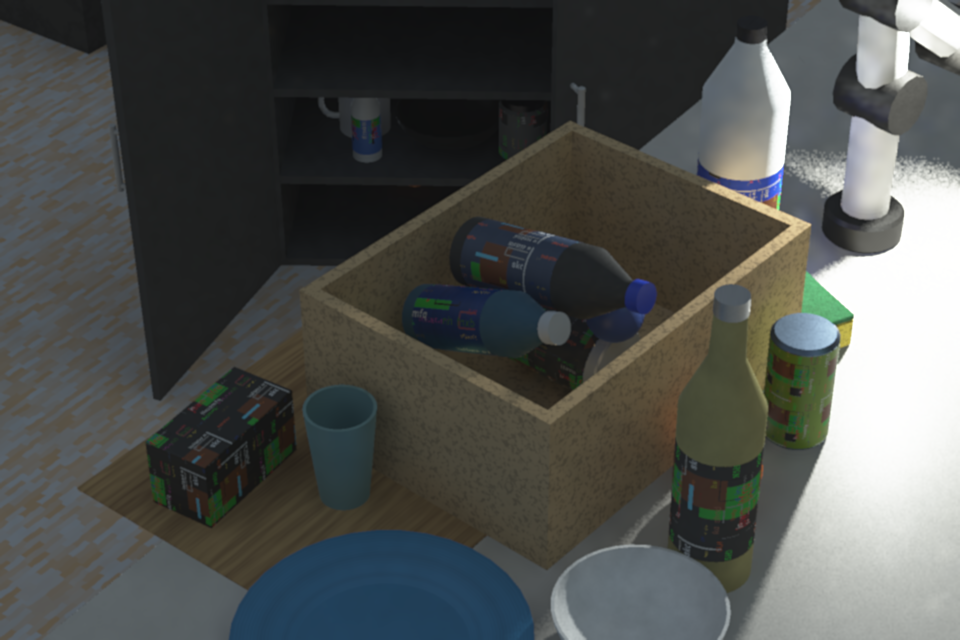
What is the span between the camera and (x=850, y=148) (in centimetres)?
215.0

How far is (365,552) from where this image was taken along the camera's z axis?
178.9cm

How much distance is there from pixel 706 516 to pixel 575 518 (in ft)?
0.445

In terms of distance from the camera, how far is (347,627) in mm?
1726

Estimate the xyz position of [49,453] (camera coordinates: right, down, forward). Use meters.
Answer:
(-0.674, 0.209, 3.114)

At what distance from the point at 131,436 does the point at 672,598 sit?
5.166 feet

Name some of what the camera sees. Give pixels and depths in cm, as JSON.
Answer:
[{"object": "bottle", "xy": [481, 320], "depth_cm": 184.0}]

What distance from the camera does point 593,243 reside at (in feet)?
6.988

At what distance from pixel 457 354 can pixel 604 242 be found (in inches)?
8.28

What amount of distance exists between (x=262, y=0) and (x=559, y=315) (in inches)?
61.03

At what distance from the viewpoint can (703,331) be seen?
184.0cm

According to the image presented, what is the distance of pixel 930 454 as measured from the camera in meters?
1.916

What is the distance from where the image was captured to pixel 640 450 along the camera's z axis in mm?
1837

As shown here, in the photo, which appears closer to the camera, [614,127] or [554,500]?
[554,500]

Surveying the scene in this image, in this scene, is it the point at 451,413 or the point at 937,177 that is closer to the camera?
the point at 451,413

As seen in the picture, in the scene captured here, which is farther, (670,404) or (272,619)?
(670,404)

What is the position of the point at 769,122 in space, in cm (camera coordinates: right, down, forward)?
(28.9, -19.7, 198.5)

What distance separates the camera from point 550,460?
67.39 inches
